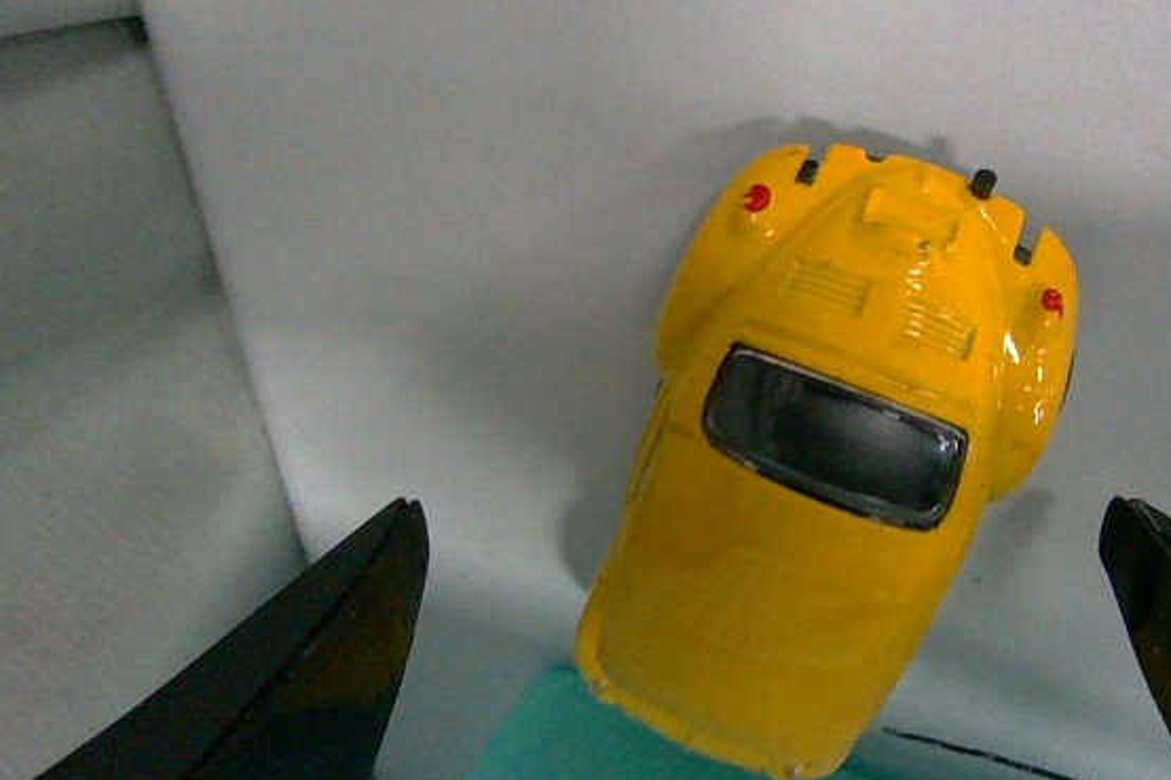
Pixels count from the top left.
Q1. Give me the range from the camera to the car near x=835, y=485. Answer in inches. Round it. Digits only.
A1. 3

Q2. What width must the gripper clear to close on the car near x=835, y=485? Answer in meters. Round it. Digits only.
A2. 0.04

